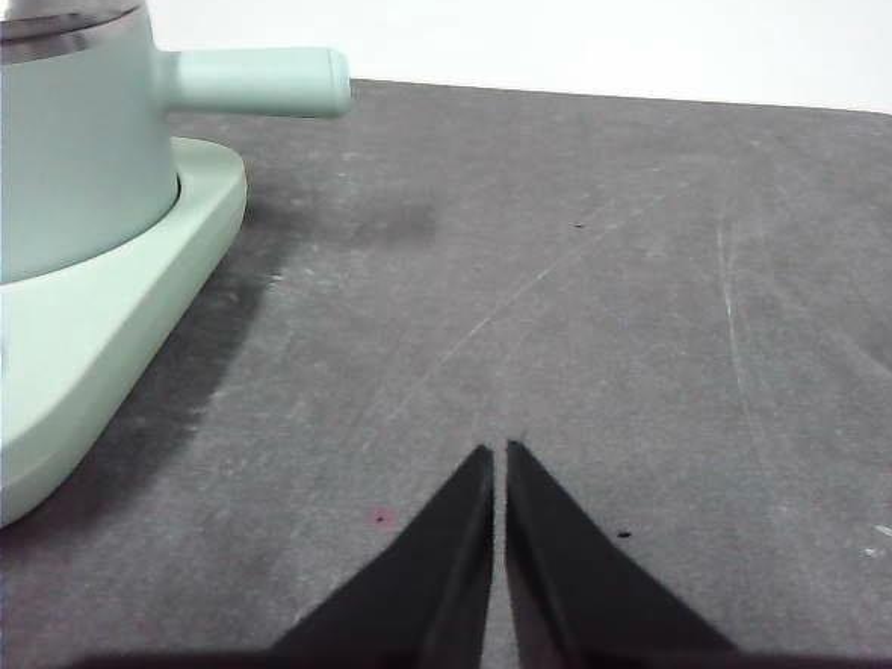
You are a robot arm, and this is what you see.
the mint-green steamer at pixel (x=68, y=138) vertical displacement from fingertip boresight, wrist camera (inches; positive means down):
-1.5
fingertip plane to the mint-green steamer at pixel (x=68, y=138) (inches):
6.1
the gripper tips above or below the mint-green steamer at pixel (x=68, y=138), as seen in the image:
below
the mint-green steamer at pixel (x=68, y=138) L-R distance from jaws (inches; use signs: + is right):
-6.2
